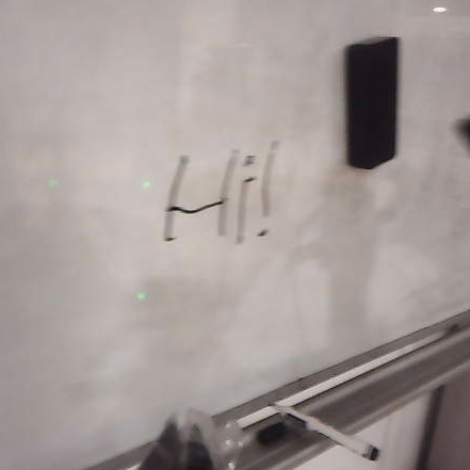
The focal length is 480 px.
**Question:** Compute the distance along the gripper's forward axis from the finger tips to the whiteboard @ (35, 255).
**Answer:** 24 centimeters

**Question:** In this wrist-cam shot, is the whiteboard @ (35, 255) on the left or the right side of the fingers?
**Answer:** left

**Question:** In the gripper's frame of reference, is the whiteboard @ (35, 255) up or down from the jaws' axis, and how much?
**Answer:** down 10 centimeters

